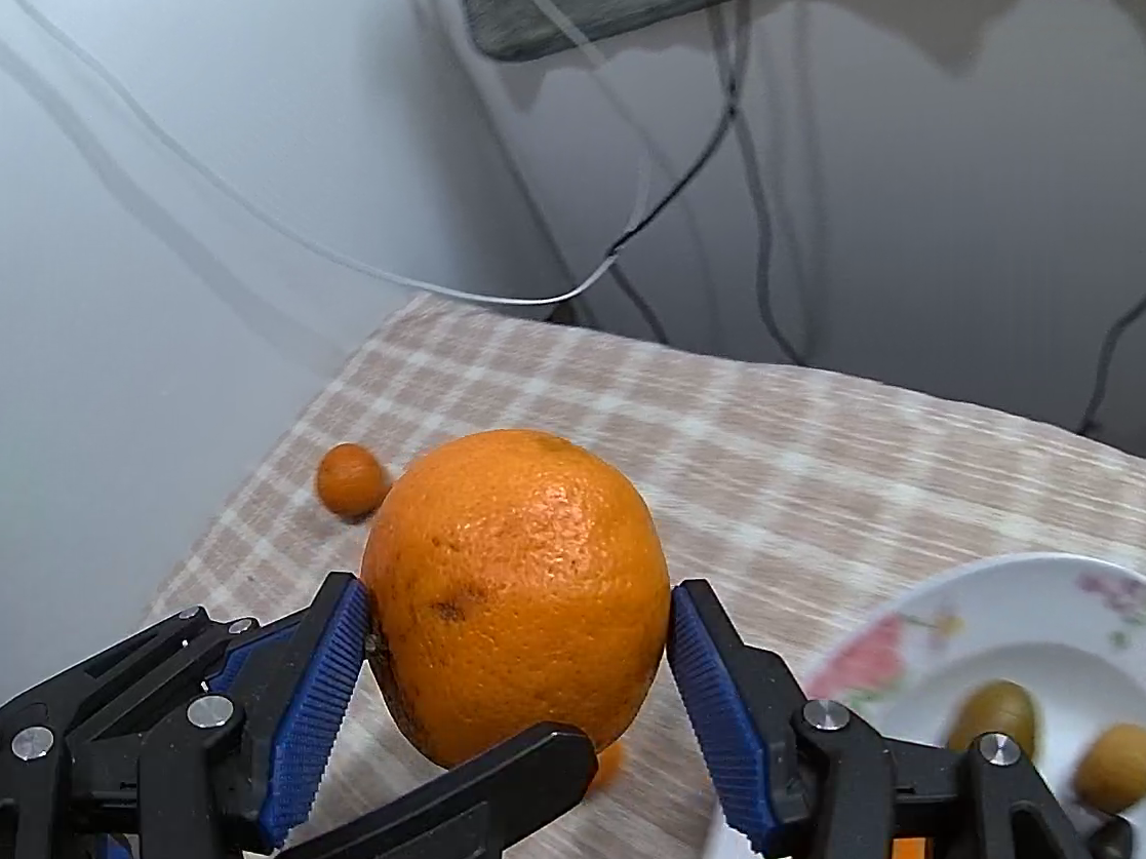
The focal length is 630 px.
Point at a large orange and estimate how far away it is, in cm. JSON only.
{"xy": [514, 560], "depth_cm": 10.1}
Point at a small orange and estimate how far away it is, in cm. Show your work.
Location: (354, 481)
Endpoints: (325, 506), (374, 456)
Size in the image = √((374 − 325)² + (506 − 456)²) = 70 px
Real size ≈ 3.7 cm
Distance from the camera = focal length × real size ÷ size in the image = 630 × 3.7 ÷ 70 = 33.3 cm
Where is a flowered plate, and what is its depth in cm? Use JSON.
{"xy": [1027, 621], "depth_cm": 13.7}
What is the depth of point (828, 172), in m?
0.33
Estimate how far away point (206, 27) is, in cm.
30.8
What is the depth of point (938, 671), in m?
0.15
